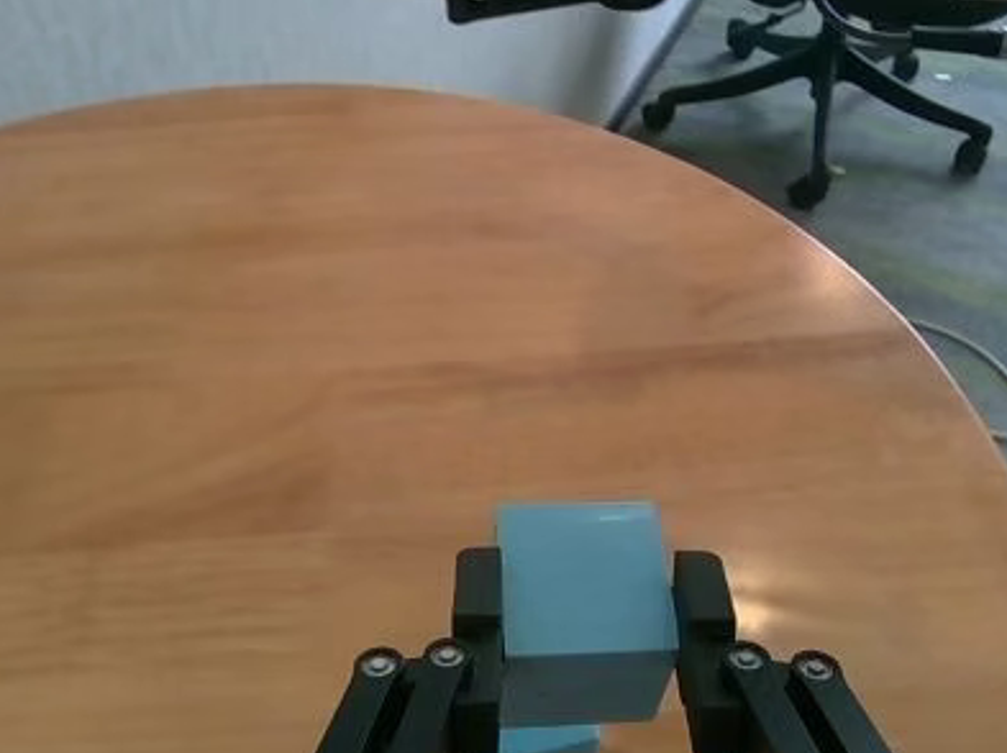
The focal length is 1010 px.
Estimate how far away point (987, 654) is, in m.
0.303
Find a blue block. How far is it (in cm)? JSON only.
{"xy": [585, 574], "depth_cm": 17.9}
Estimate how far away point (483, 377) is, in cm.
39.2
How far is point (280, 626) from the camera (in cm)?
31.2
